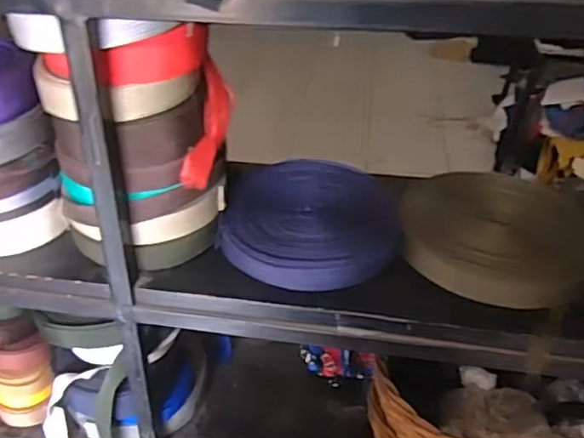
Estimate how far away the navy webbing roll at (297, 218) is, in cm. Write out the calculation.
Edges: (218, 227), (399, 225)
Real size: about 17.3 cm
Apparent size = sqrt((399 - 218)^2 + (227 - 225)^2) = 181 px
Focal length: about 600 px
Depth = focal length * real size / apparent size = 600 * 17.3 / 181 = 57.3 cm
